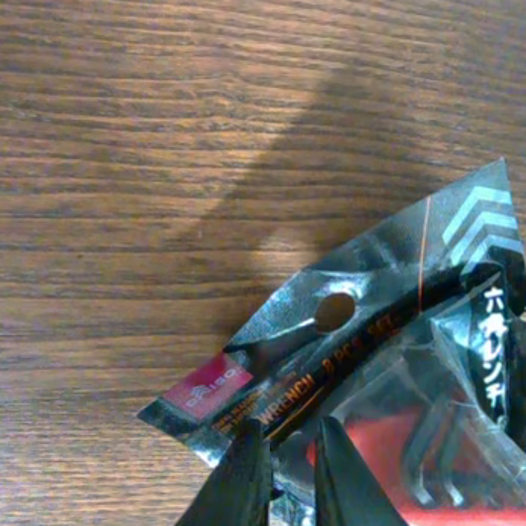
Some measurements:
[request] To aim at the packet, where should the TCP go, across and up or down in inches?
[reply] right by 1.0 inches; up by 0.3 inches
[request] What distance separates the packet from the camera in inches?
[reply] around 4.0 inches
